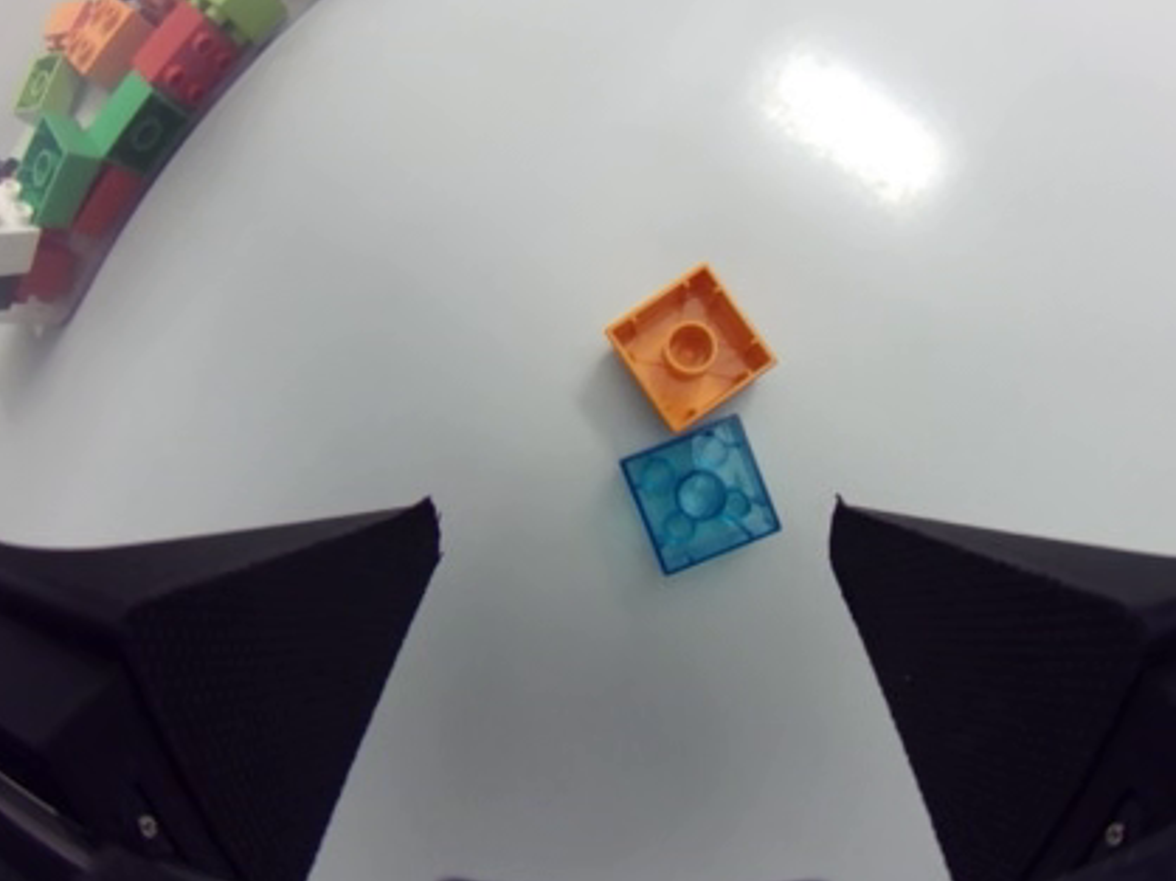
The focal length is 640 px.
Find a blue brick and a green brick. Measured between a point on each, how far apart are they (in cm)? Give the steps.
Blue brick: pixel (693, 477), depth ≈ 15.6 cm
Green brick: pixel (136, 130), depth ≈ 17.1 cm
Difference across the image ≈ 22.7 cm
Depth difference = 17.1 - 15.6 = 1.5 cm
Distance = √(difference across the image² + depth difference²) = √(22.7² + 1.5²) = 22.7 cm
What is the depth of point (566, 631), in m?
0.172
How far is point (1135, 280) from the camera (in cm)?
17.8
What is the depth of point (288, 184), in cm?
19.3
